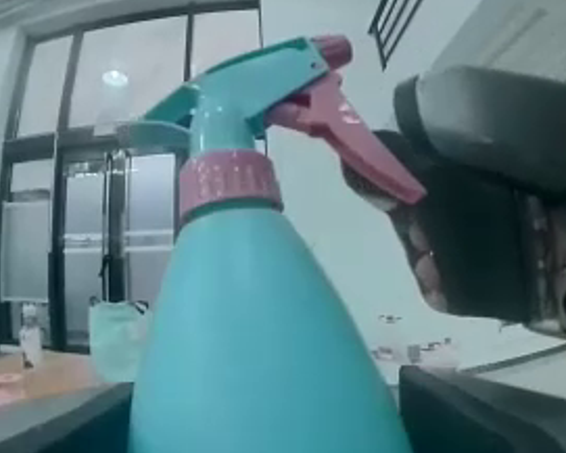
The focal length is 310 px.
The pink collar at column 226, row 182 closer than the point at column 301, row 418?
Answer: no
The point at column 247, row 341 closer than the point at column 364, row 316?
Answer: yes
The point at column 356, row 355 closer than the point at column 301, row 113?
Answer: yes
Based on this photo, what's the distance between the pink collar at column 226, row 182 and the point at column 328, row 107, in centimeters? Tell me briefly.
Answer: 8.0 centimeters or so.
